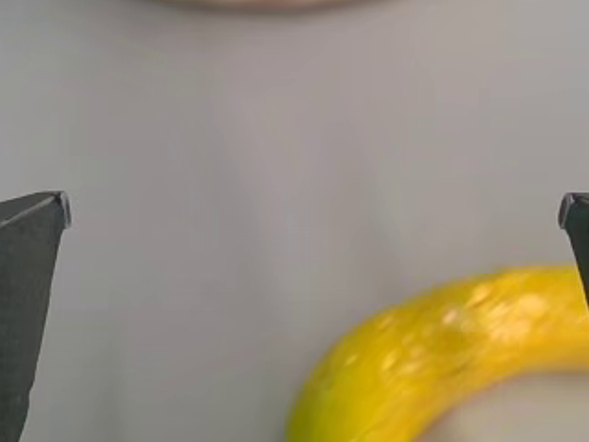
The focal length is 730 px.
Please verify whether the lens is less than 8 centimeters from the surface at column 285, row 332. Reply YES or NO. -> NO
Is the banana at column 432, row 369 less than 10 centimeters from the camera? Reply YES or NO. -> NO
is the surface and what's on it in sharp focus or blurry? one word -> Blurry
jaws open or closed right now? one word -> Open
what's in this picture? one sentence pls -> A yellow banana lies at the lower right on a plain grey surface, with dark gripper fingers at the left and right edges and part of a tan or pinkish object cut off at the top.
